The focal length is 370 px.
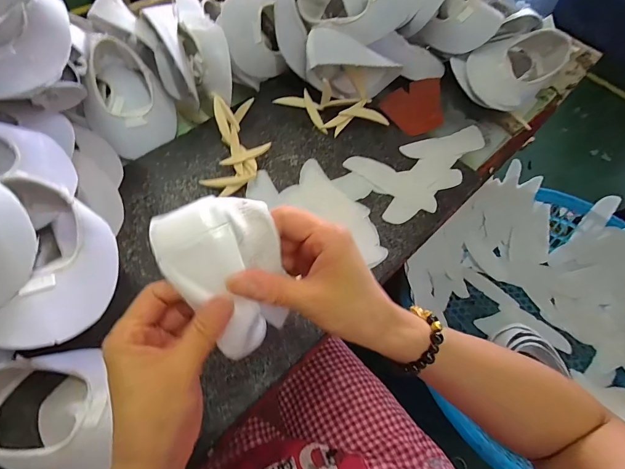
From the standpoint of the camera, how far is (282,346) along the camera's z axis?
0.39m

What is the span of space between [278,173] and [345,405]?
31.3cm

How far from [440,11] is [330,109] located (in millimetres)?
229

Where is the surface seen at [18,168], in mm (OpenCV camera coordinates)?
(-289, -65, 347)

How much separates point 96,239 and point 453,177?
44.6 cm

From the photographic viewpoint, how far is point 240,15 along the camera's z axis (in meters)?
0.49

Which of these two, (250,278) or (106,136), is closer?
(250,278)

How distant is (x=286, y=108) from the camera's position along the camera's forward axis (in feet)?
1.82

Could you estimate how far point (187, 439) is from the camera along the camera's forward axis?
0.23m

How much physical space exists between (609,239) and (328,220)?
632 millimetres

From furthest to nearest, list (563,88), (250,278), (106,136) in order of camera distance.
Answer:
(563,88) → (106,136) → (250,278)

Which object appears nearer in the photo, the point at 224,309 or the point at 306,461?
the point at 224,309

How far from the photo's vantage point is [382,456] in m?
0.43

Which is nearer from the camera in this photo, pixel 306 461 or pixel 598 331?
pixel 306 461

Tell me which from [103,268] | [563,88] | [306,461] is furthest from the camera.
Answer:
[563,88]

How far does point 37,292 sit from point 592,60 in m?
0.85

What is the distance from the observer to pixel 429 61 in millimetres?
579

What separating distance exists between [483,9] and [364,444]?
24.12 inches

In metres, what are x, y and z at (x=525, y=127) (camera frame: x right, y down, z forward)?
(0.332, -0.169, 0.584)

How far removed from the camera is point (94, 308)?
310 millimetres

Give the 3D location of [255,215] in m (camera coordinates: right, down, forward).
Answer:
(-0.038, -0.013, 0.245)

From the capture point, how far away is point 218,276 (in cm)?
24.1

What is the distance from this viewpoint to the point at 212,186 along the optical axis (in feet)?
1.55
